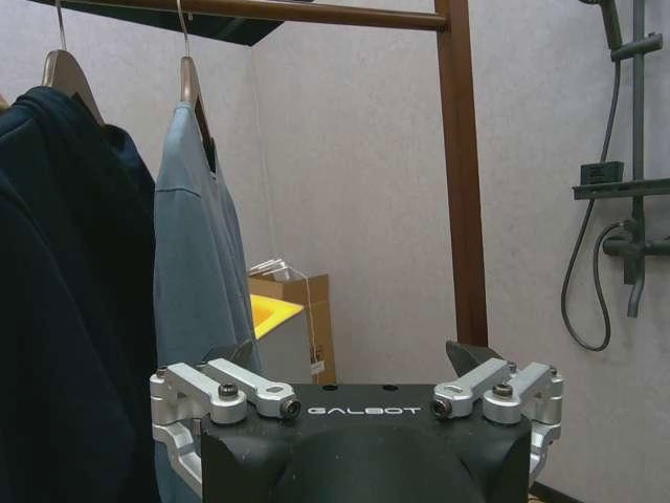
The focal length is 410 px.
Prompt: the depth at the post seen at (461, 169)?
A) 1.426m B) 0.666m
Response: B

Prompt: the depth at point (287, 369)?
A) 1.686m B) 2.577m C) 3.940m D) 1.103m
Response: A

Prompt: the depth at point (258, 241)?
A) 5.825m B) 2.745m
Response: B

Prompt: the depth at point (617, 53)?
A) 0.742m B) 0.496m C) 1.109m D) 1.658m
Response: C

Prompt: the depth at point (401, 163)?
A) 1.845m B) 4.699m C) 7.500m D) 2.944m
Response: A

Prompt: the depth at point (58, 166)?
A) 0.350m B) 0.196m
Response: A

